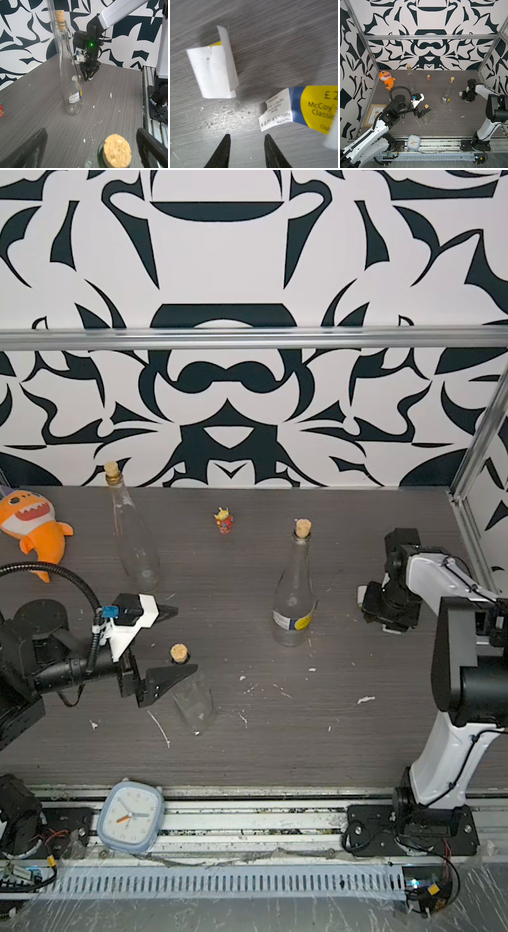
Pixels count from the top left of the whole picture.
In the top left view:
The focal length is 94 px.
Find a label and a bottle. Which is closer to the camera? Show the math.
Label: pixel (75, 97), depth ≈ 33.6 cm
Bottle: pixel (69, 72), depth ≈ 29.3 cm
Compare the depths: 29.3 < 33.6
Closer: bottle
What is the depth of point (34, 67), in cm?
68.9
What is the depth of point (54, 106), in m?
0.433
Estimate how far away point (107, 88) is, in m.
0.522
